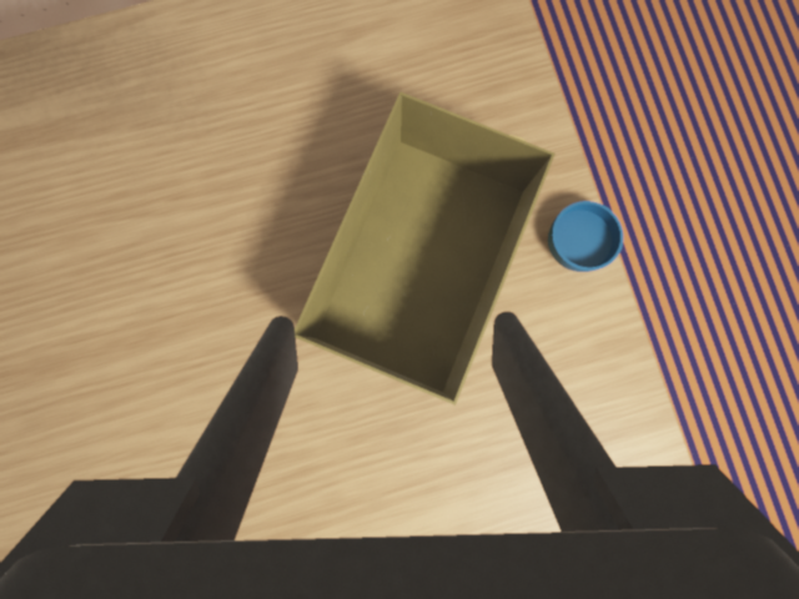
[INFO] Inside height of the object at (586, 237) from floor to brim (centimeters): 1.3 centimeters
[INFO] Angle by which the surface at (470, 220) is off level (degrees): 0°
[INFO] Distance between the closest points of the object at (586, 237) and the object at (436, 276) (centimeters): 2.7 centimeters
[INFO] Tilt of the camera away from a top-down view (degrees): 7°
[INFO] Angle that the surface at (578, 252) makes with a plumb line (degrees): 90°
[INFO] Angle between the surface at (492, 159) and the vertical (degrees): 0°
